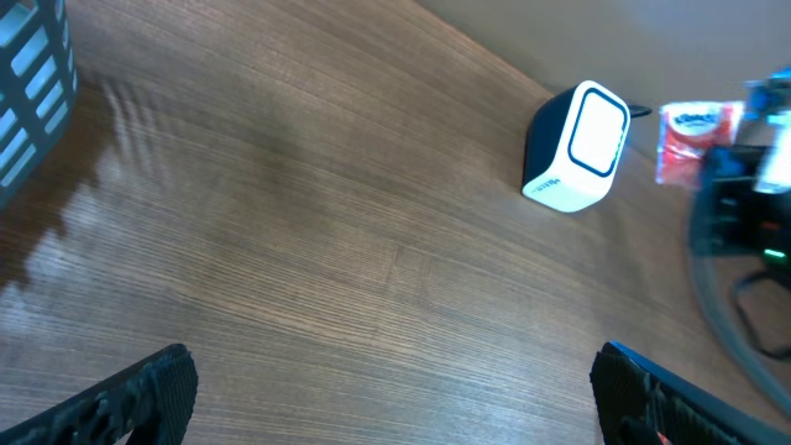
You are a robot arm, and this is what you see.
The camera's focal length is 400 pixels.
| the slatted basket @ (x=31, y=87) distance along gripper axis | 133mm |
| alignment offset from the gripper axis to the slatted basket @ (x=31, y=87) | left by 178mm, up by 47mm |
